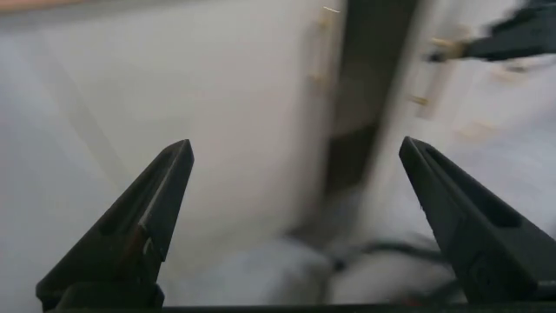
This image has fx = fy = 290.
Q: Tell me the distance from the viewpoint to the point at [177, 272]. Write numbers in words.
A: Seventy-two centimetres
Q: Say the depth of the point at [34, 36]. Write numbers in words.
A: Twenty-six centimetres
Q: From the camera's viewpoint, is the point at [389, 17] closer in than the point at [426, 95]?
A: Yes
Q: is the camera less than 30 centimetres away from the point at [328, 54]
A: No
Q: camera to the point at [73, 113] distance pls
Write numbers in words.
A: Thirty-one centimetres
